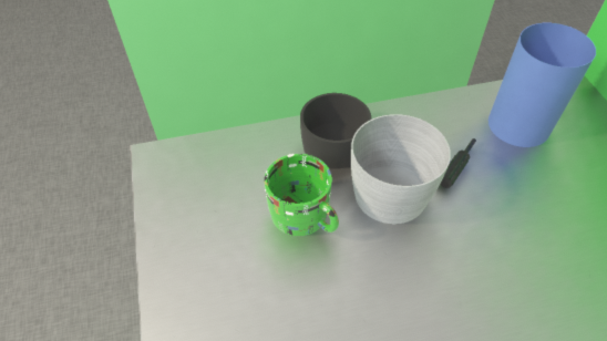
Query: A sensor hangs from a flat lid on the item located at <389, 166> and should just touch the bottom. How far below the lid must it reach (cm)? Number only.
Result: 9.0
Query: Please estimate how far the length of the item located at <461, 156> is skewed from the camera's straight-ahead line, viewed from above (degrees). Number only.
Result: 36
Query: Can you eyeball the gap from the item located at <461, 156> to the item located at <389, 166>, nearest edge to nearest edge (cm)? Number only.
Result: 1.8
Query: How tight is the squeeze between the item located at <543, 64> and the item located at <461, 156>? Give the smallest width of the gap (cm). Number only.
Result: 4.3
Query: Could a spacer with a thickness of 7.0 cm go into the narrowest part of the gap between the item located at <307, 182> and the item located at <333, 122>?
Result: No.
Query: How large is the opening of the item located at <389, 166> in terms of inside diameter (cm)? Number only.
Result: 12.0
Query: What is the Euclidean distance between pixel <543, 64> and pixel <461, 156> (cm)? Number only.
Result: 15.6
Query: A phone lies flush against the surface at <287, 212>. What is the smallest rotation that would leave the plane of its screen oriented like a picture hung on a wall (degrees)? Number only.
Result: 1
